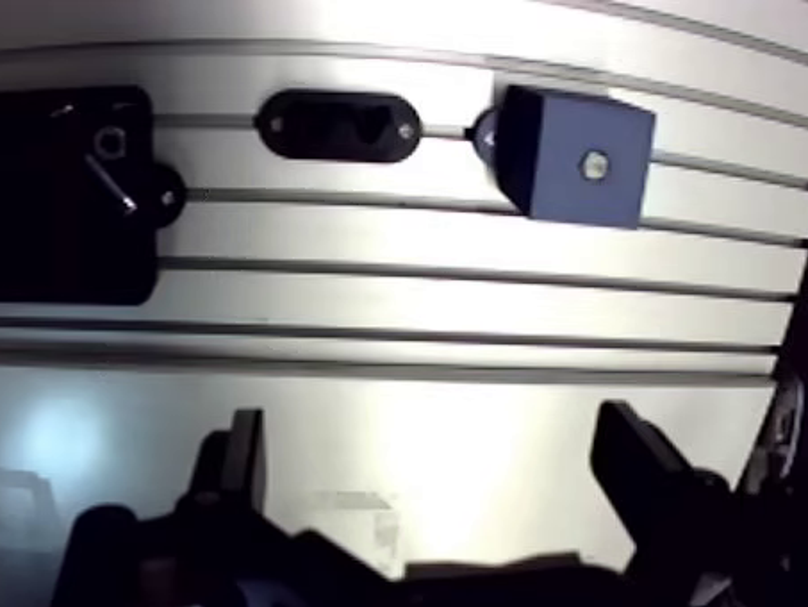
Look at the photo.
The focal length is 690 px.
The bolt seen at (113, 184) to the blue block seen at (578, 157), how far?
About 291 millimetres.
Whats the length of the small black holder
About 106 millimetres.
I'm trying to tell which is farther from the camera, the blue block or the table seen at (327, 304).
The table.
